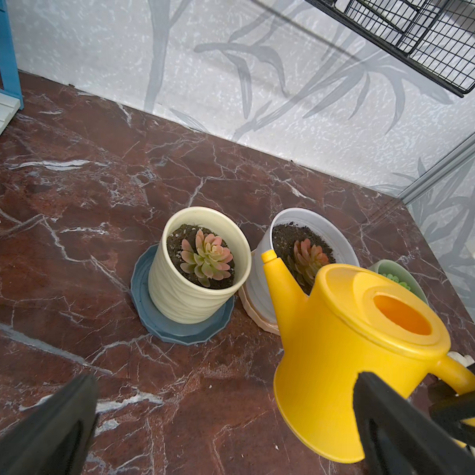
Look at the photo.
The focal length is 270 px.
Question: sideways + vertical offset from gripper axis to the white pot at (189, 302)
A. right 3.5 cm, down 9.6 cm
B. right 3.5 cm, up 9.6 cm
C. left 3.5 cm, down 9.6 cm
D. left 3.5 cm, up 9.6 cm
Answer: C. left 3.5 cm, down 9.6 cm

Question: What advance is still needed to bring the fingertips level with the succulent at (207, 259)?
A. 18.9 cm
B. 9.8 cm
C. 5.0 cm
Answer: A. 18.9 cm

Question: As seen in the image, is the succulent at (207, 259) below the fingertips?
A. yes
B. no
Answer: B. no

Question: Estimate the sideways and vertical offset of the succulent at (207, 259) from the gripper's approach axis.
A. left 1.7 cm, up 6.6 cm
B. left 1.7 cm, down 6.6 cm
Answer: B. left 1.7 cm, down 6.6 cm

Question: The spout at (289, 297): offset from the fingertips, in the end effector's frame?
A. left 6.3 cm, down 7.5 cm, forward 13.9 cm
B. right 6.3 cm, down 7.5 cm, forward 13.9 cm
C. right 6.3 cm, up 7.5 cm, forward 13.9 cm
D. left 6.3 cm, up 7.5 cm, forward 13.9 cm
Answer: B. right 6.3 cm, down 7.5 cm, forward 13.9 cm

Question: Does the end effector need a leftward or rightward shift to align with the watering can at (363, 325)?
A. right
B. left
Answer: A. right

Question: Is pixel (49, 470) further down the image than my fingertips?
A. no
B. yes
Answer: B. yes

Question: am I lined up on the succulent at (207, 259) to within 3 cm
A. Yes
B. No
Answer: B. No

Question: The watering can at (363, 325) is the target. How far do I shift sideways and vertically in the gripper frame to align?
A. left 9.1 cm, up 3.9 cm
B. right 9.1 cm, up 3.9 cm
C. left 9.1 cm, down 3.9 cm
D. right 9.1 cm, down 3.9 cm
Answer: D. right 9.1 cm, down 3.9 cm

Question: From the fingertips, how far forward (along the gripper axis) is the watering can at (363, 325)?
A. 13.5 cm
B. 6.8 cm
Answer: B. 6.8 cm

